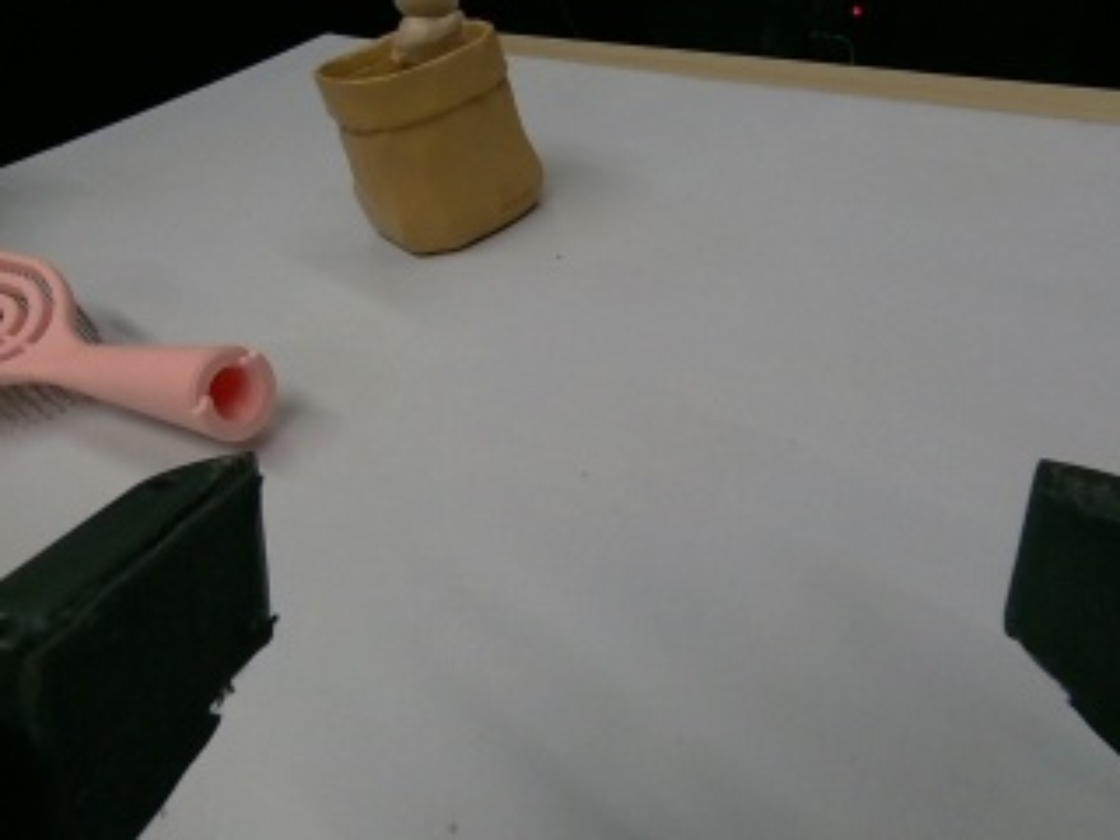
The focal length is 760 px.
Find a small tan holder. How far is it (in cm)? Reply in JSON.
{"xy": [442, 162], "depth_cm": 30.8}
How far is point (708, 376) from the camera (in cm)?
24.5
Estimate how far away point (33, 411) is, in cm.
29.6
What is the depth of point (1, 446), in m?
0.281
